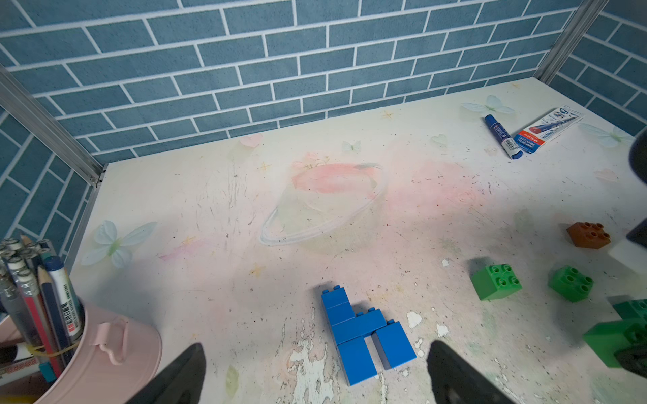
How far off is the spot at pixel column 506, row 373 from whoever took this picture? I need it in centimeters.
26.5 centimeters from the camera.
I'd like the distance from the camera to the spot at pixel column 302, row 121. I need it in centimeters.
Looks like 56.1 centimeters.
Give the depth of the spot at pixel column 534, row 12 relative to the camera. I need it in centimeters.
Estimated at 51.3 centimeters.
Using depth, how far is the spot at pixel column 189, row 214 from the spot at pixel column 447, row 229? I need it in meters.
I get 0.445 meters.
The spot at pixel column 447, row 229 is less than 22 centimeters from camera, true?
nope
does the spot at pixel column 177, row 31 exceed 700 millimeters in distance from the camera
nope
